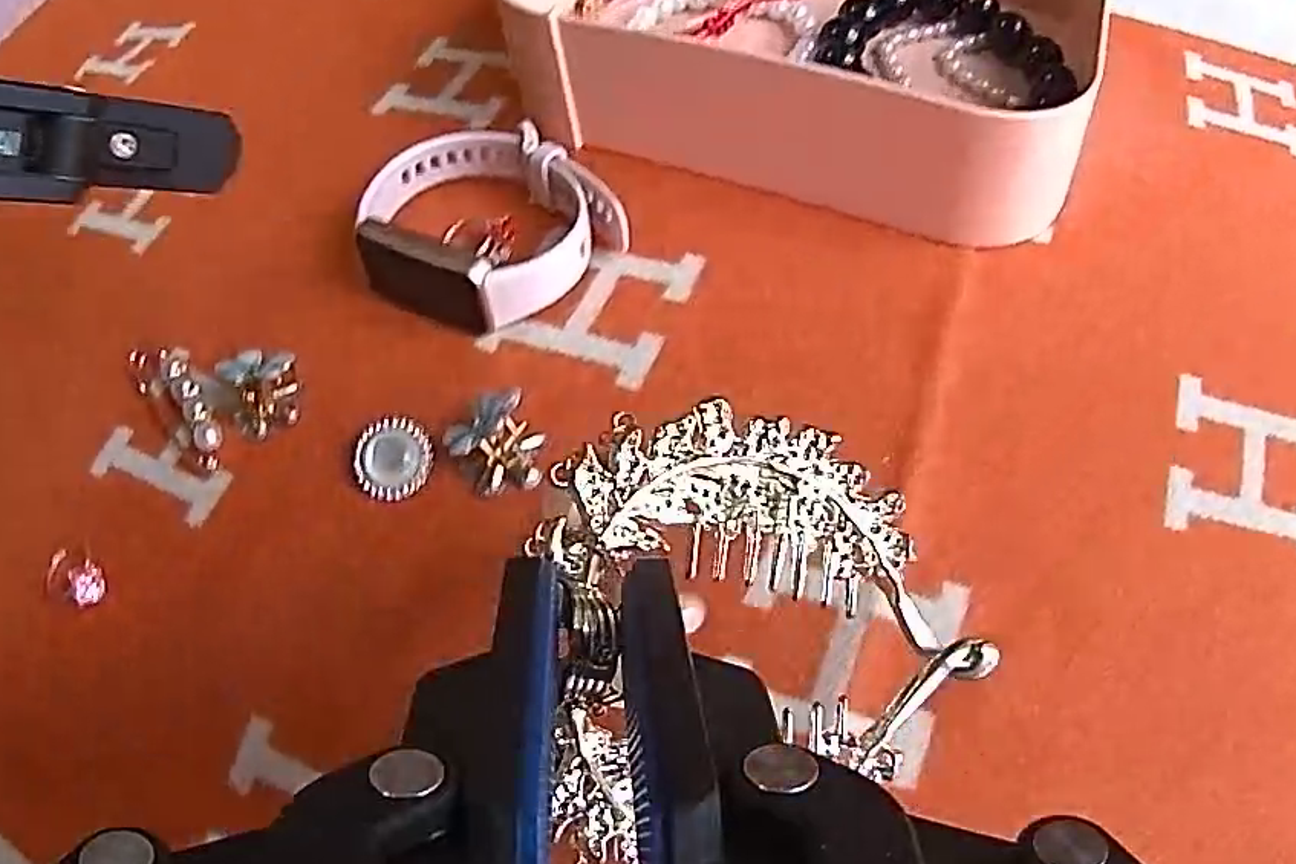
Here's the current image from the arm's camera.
> Identify the direction, left or right, in which the pink box at (941, 168) must move to be horizontally centred in the picture.
left
> To get the pink box at (941, 168) onto the gold hair comb ornament, is the required image direction down or up?
down
> If the robot picked up the gold hair comb ornament and set it down at the pink box at (941, 168), would the object move farther from the camera or closer to the camera?
farther
> With the gripper fingers opening to 100 mm, is the watch narrow enough to fit between them? (yes/no)
yes
